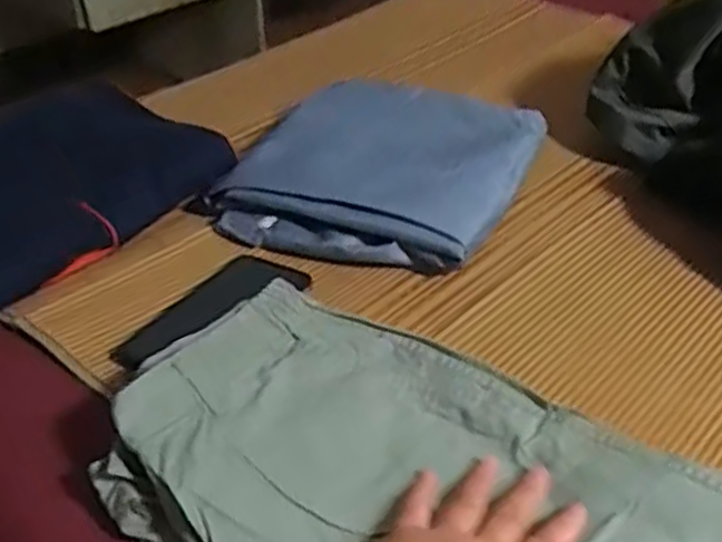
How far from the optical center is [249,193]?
0.728m

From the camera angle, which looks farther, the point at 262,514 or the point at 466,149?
the point at 466,149

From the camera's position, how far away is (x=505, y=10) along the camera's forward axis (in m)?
1.231

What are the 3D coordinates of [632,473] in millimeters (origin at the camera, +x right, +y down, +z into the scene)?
(169, 126, 481)

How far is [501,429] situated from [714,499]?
0.141 m

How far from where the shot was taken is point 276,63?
1.086 metres

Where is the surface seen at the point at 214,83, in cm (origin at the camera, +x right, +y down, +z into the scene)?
(-18.8, -24.1, 102.6)

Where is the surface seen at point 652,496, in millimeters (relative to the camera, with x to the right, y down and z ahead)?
(177, 137, 467)

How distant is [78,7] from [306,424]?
1184 mm

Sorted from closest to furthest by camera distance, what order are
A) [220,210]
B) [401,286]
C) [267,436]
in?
[267,436]
[401,286]
[220,210]

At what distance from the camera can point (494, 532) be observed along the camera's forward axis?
17.76 inches

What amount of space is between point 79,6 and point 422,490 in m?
1.259

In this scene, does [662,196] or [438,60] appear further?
[438,60]

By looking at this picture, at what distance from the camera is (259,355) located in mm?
558

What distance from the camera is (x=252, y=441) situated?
50.3 cm

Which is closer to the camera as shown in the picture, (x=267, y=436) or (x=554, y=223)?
(x=267, y=436)

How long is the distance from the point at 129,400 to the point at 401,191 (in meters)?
0.345

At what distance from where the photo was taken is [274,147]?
2.640ft

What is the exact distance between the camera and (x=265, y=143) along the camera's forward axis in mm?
809

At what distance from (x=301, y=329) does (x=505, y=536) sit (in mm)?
217

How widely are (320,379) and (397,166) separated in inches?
11.29

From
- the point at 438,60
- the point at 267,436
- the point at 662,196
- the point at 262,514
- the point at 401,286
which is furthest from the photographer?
the point at 438,60

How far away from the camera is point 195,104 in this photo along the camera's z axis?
1.029 meters
